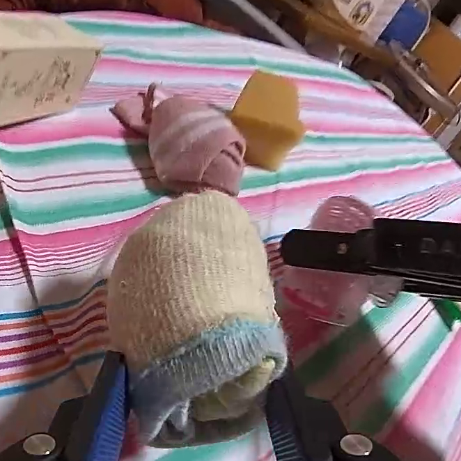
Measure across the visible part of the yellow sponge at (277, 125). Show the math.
Actual size ≈ 5.6 cm
Opposite edges: (235, 103), (301, 138)
Size in the image = √((301 − 235)² + (138 − 103)²) = 75 px
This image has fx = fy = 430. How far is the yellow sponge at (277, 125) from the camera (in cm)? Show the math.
Depth = focal length × actual size / size in the image = 430 × 5.6 / 75 = 32.1 cm
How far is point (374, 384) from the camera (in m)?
0.226
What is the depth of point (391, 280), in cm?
20.1
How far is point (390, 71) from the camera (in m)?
1.615
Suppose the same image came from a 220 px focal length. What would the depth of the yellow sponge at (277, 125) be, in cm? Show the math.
Depth = focal length × actual size / size in the image = 220 × 5.6 / 75 = 16.4 cm
